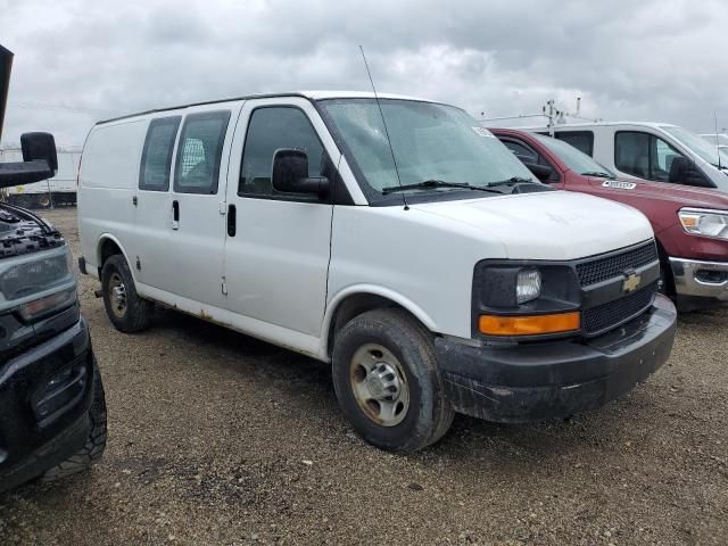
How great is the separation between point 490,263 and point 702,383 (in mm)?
2511

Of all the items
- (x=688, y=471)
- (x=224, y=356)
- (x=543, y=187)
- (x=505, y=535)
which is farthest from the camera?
(x=224, y=356)

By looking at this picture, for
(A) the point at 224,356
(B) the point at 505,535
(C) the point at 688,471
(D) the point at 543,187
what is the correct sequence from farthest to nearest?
(A) the point at 224,356
(D) the point at 543,187
(C) the point at 688,471
(B) the point at 505,535

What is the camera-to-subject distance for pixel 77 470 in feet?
9.30

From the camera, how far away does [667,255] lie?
5441 mm

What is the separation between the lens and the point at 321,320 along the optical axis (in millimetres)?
3613

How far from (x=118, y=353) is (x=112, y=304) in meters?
0.87

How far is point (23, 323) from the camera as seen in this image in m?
2.21

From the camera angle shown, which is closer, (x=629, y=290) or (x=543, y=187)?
(x=629, y=290)

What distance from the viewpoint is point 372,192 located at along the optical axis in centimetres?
335

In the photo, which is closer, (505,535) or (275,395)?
(505,535)

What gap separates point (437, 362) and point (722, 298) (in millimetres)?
3580

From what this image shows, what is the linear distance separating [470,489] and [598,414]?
127 centimetres

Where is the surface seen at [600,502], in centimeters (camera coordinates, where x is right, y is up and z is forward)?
(111, -107, 290)

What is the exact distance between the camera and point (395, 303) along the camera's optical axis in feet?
10.6

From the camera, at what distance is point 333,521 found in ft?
9.04

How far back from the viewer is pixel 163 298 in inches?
199

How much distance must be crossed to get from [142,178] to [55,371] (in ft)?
10.4

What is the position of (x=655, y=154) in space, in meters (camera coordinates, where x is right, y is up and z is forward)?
(3.44, 1.40, 7.30)

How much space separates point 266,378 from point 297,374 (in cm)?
23

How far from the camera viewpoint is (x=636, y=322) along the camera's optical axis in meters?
3.47

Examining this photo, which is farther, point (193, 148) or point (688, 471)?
point (193, 148)

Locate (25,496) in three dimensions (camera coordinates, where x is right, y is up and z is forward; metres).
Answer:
(-1.59, -1.05, 2.92)
